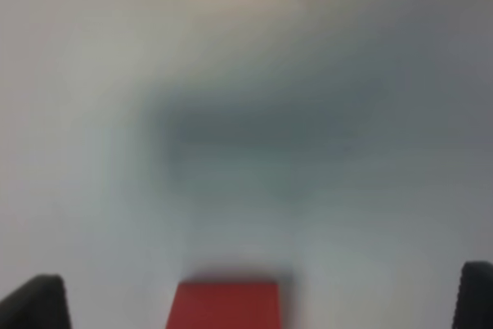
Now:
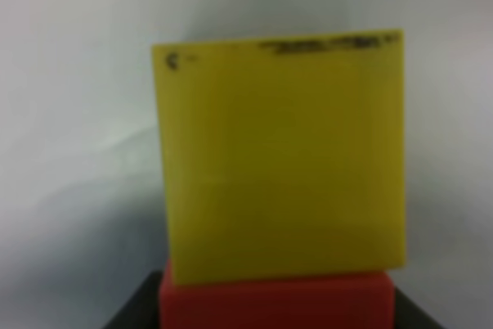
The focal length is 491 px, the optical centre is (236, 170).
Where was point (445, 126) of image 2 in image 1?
out of view
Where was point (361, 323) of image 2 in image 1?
out of view
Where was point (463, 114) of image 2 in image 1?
out of view
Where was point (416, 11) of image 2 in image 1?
out of view
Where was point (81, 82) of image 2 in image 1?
out of view
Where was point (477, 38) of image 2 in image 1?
out of view
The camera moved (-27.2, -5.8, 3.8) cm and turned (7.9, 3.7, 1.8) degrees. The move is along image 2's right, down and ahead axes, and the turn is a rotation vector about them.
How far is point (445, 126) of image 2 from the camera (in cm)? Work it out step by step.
Same point in image 1: out of view, so can't triangulate
Estimated depth ≈ 11.4 cm
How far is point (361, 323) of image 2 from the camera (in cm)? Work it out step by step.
Same point in image 1: out of view, so can't triangulate
Estimated depth ≈ 9.4 cm
